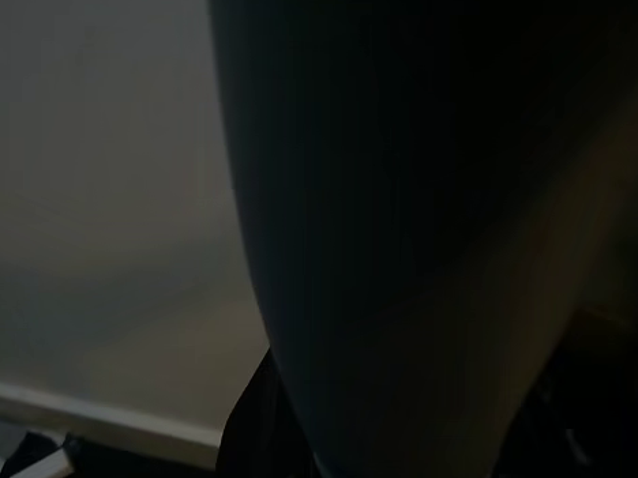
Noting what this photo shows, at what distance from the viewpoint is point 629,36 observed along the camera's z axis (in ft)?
0.116

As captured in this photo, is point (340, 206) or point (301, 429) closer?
point (340, 206)

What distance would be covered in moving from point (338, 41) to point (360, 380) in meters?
0.033

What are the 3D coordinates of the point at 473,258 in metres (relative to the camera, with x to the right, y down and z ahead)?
(0.012, 0.002, 0.044)

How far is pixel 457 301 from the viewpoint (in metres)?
0.046

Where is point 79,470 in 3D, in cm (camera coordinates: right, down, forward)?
(-33.2, 32.3, 77.9)

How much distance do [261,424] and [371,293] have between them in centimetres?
3.0

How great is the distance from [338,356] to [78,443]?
0.871 m

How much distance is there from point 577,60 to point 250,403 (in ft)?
0.188

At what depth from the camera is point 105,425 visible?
762mm

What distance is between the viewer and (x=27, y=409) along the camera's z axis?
2.581ft

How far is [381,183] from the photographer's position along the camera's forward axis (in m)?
0.043

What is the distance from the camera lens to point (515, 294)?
0.149 ft

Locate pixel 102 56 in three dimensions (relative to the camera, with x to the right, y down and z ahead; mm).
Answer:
(-135, -114, 356)

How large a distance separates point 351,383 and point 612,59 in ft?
0.123

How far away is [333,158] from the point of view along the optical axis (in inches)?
1.68

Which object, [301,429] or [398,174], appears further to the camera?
[301,429]

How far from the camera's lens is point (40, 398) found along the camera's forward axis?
766 mm

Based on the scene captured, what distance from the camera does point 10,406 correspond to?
792 millimetres

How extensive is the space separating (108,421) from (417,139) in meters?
0.811
